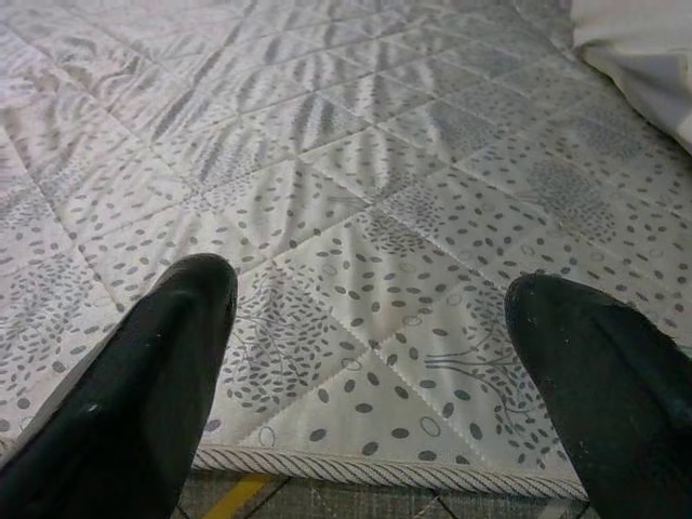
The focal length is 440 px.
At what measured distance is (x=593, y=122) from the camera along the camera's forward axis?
47.5 centimetres

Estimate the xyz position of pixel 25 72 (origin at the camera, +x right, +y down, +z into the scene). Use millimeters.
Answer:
(-408, -234, 552)

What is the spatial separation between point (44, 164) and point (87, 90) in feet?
0.53

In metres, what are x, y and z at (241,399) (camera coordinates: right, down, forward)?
(-0.058, 0.077, 0.237)

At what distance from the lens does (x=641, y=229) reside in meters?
0.35

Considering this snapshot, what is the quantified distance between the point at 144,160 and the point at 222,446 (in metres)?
0.29

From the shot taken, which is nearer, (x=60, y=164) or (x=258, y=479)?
(x=258, y=479)

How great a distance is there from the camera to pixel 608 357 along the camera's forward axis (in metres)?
0.07

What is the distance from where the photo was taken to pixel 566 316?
0.265 feet

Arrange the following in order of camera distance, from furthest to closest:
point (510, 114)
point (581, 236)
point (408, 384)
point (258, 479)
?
point (510, 114) → point (581, 236) → point (408, 384) → point (258, 479)

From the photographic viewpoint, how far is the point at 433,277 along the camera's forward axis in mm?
303

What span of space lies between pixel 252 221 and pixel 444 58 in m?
0.40

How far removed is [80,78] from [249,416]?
51.7cm

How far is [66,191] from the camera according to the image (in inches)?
14.54

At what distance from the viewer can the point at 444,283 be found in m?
0.30

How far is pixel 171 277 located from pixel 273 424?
0.17m

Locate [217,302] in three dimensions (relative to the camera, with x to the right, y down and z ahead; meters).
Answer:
(-0.027, 0.009, 0.089)

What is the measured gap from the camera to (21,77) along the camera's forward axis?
0.54m

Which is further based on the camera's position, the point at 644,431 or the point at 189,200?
the point at 189,200

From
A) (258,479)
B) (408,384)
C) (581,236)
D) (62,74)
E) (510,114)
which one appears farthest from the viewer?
(62,74)

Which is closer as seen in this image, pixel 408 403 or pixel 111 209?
pixel 408 403

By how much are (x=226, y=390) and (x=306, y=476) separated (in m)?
0.06

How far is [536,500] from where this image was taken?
21.0 centimetres
